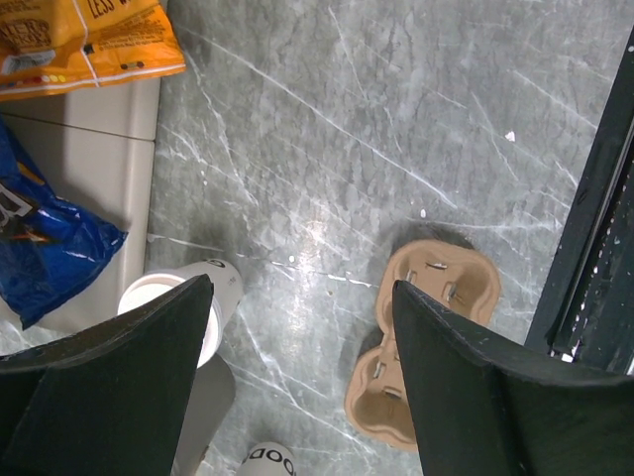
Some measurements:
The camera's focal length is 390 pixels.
How far is it from the brown two-cup carrier near (x=382, y=407) over to the spot at (x=342, y=281), in mm? Answer in JSON. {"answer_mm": 141}
Can you tell how far the brown two-cup carrier near (x=382, y=407) is from the camera, in mm? Answer in JSON. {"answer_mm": 411}
So which is further, the spot at (x=308, y=405) or the spot at (x=461, y=165)? Answer in JSON. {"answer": "spot at (x=308, y=405)"}
am i right that the spot at (x=265, y=344) is further from camera than the spot at (x=531, y=249)
Answer in JSON. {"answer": true}
